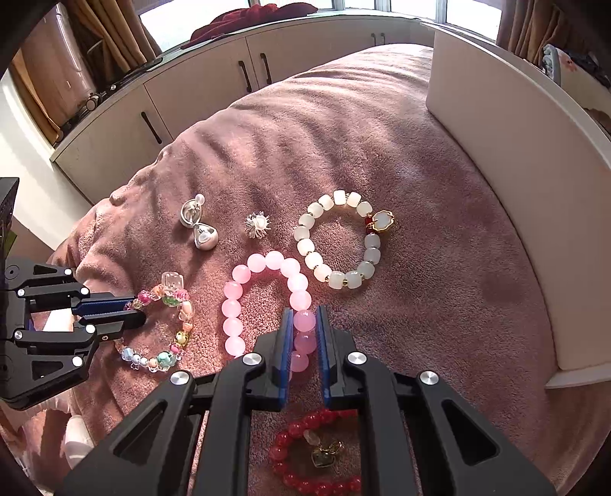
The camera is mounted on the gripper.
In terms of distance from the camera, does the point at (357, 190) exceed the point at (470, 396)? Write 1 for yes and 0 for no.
1
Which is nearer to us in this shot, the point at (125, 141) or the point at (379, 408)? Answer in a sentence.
In the comparison between the point at (125, 141) and the point at (379, 408), the closer to the camera is the point at (379, 408).
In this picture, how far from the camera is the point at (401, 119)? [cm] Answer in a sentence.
From where the picture was taken, the point at (401, 119) is about 18.9 centimeters away.
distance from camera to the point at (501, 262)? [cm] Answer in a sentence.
The estimated depth of the point at (501, 262) from the camera is 11.6 centimeters.
